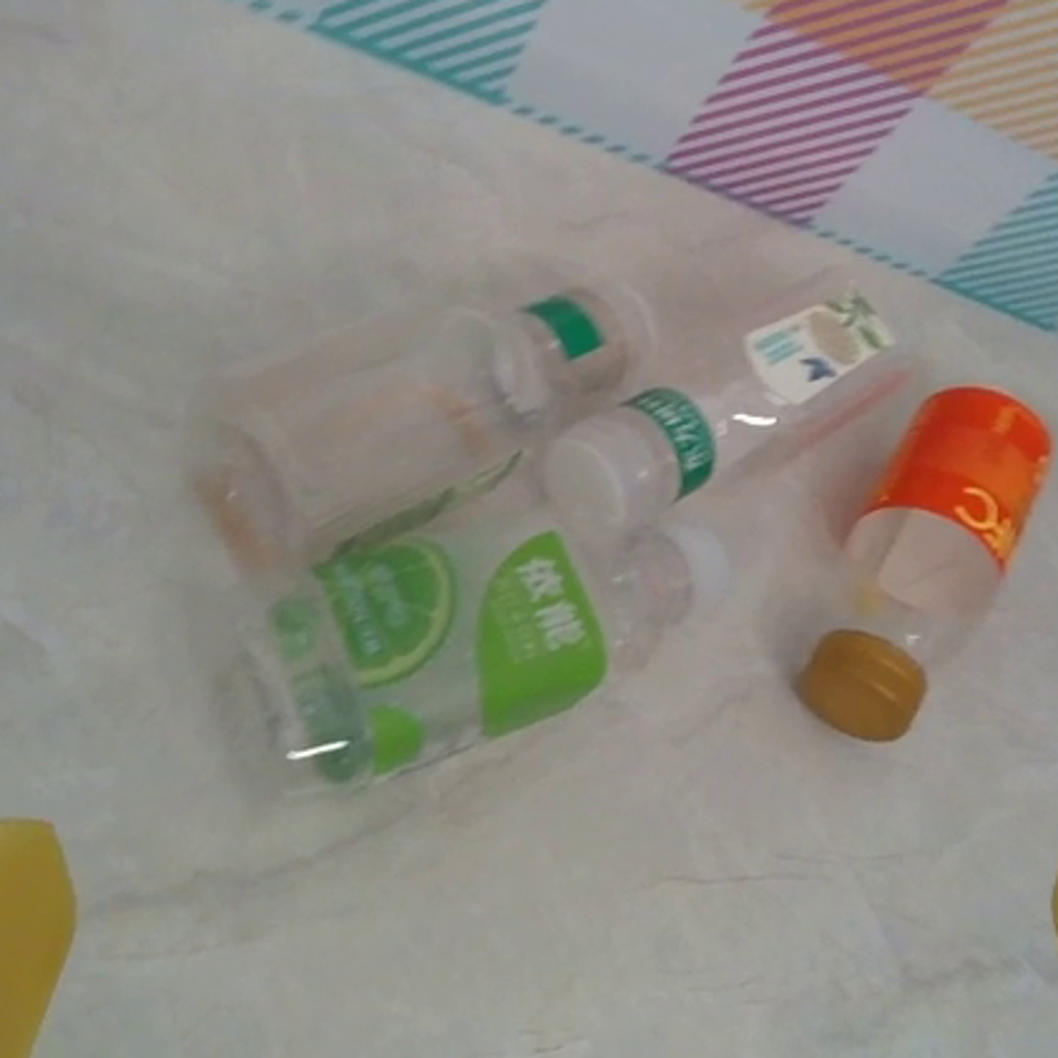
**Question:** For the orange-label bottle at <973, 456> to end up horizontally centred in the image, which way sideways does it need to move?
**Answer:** left

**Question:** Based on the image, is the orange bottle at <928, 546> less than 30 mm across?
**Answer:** no

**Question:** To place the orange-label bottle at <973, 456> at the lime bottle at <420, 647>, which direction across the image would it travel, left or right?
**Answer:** left

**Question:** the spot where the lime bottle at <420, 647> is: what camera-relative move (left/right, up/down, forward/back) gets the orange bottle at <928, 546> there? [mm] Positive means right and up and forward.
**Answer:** [-169, -20, -107]

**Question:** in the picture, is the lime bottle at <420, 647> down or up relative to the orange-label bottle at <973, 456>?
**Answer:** down

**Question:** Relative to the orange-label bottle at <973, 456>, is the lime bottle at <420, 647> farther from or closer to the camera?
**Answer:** closer

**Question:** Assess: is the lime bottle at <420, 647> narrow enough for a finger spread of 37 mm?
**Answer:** no

